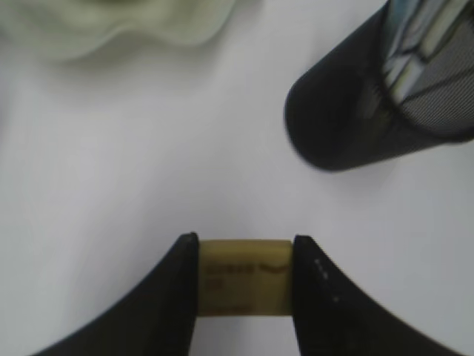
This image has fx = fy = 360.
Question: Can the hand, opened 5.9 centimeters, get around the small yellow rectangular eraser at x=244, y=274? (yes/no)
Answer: Yes.

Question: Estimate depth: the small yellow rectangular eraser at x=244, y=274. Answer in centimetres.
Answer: Roughly 10.1 centimeters from the viewpoint.

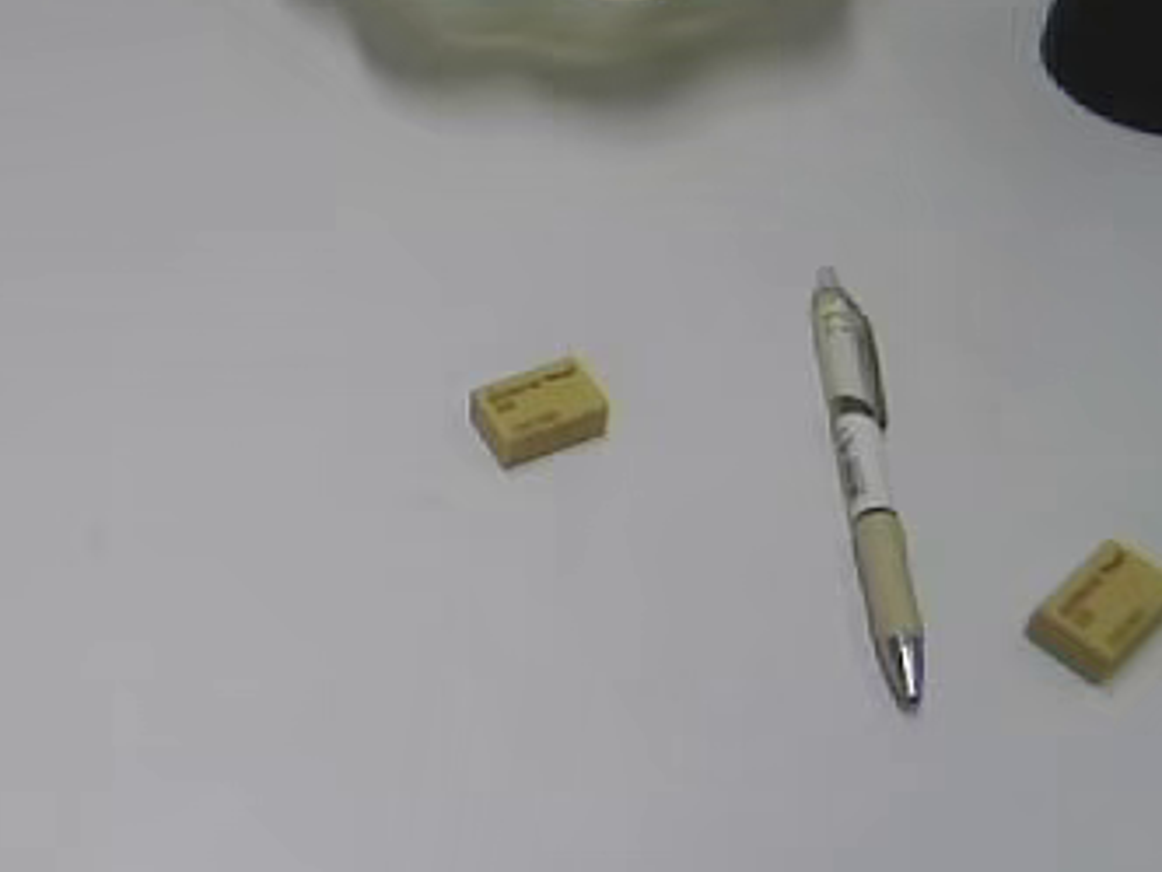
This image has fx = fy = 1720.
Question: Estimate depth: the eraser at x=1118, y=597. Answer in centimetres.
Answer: Roughly 41.6 centimeters from the viewpoint.

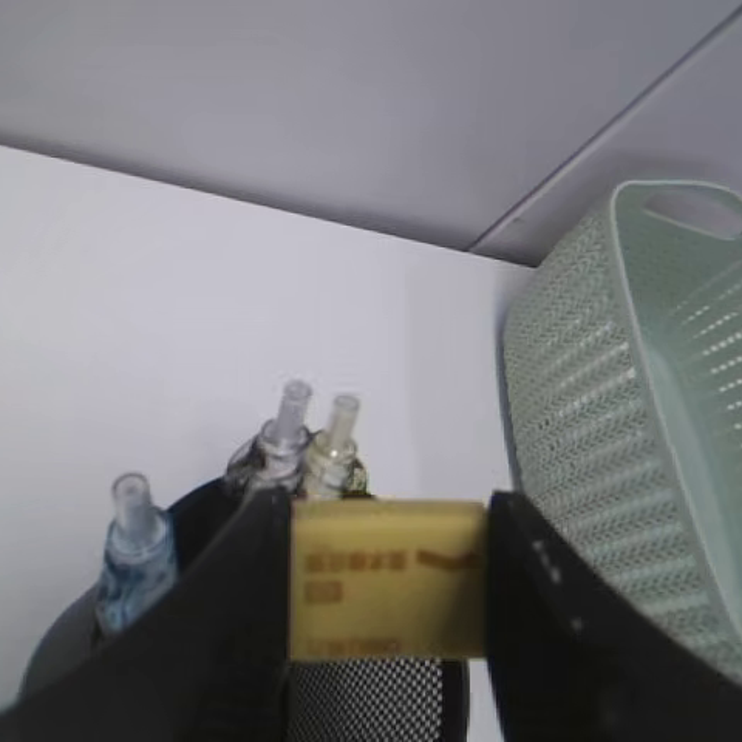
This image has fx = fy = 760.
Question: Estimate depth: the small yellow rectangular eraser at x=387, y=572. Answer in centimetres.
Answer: Roughly 10.1 centimeters from the viewpoint.

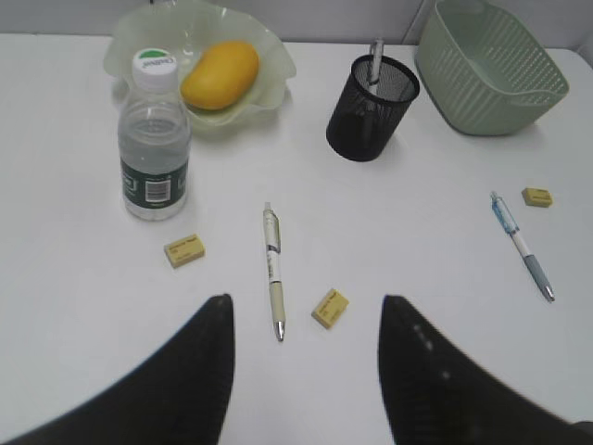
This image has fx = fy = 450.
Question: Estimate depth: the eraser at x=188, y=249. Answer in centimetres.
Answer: Roughly 42.5 centimeters from the viewpoint.

